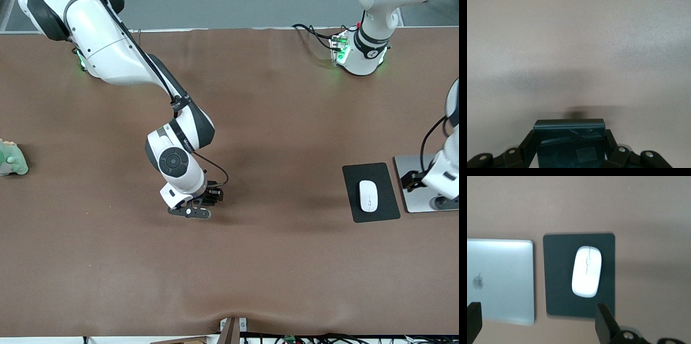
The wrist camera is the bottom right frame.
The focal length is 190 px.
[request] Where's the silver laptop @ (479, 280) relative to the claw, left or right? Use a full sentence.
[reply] The lateral correction needed for the silver laptop @ (479, 280) is to the left.
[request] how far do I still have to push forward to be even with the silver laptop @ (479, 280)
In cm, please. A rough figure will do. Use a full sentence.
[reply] The forward distance from the fingertips along the gripper's pointing direction to the silver laptop @ (479, 280) is 33 cm.
